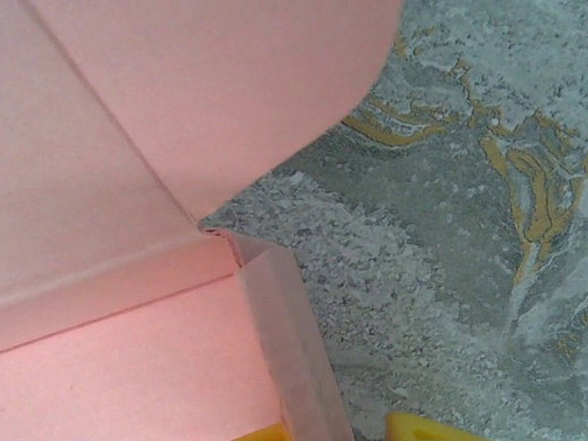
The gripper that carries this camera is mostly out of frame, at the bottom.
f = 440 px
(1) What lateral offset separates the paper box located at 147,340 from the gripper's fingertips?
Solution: Left: 0.050 metres.
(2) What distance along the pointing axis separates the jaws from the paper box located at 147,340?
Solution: 0.021 metres.
